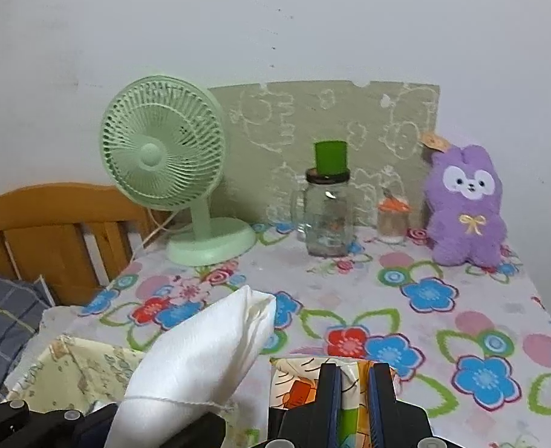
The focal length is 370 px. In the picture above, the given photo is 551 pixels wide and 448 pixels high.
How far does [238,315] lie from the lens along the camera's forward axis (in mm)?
141

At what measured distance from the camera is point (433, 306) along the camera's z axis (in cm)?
46.6

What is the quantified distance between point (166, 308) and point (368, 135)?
46.3 centimetres

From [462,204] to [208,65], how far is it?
54.3 cm

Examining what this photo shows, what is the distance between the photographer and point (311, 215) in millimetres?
603

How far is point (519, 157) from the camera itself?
596mm

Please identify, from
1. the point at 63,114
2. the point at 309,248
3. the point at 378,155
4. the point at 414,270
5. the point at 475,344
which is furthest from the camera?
the point at 63,114

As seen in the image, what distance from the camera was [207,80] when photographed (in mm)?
708

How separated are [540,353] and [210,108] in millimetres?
549

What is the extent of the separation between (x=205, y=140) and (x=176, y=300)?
240 millimetres

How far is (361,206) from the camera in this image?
727mm

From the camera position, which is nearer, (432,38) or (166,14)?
(432,38)

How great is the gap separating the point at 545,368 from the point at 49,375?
54.7 centimetres

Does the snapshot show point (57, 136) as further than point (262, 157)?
Yes

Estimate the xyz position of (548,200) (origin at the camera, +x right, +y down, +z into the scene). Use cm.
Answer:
(54.0, -6.9, 60.4)

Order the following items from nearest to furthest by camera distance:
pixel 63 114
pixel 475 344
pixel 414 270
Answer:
pixel 475 344 → pixel 414 270 → pixel 63 114

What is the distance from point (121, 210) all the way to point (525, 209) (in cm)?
88.8

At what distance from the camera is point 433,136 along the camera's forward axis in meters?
0.626

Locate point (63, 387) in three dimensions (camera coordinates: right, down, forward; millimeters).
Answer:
(-230, 153, 315)

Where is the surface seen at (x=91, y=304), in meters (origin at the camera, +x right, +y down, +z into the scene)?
(-0.319, 0.121, 0.571)

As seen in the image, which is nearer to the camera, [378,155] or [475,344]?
[475,344]

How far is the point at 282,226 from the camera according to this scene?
0.768 m

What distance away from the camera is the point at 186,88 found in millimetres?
502
